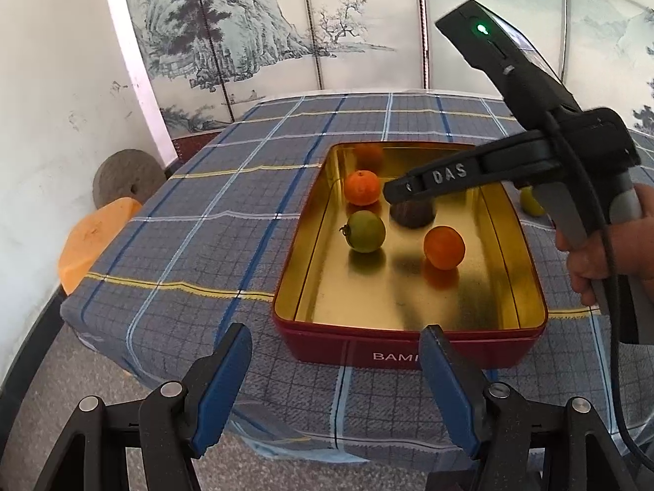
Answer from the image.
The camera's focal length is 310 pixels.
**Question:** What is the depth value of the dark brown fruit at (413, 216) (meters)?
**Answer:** Somewhere near 0.284 m.

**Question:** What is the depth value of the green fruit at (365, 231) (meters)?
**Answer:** Somewhere near 0.252 m.

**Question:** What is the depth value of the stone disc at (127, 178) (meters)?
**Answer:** Somewhere near 1.300 m.

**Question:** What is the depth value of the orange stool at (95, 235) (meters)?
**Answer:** Somewhere near 0.670 m.

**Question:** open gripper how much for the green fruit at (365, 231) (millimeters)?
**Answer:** My estimate is 35 mm.

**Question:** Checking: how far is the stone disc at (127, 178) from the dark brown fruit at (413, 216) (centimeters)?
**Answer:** The distance is about 157.6 cm.

